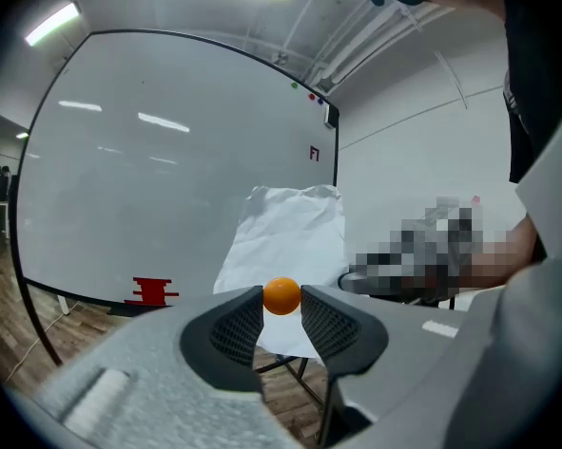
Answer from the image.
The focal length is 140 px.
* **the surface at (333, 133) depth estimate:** 59.2 cm.
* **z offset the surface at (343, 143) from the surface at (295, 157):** 109.3 cm.
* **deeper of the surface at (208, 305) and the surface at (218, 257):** The surface at (218, 257).
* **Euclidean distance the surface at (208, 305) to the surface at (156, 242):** 36.3 cm.
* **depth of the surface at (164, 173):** 29.5 cm.
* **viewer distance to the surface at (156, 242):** 30.2 cm.
